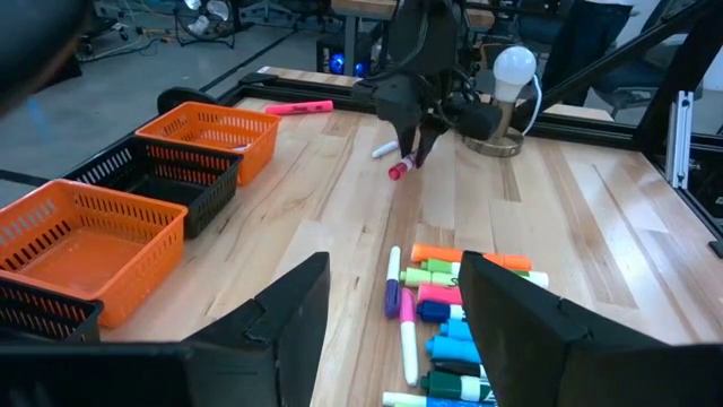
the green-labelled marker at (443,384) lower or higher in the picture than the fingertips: Lower.
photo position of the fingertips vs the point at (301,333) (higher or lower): Higher.
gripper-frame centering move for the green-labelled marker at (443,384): Right: 0.047 m, then down: 0.157 m.
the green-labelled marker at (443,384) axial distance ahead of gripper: 0.109 m.
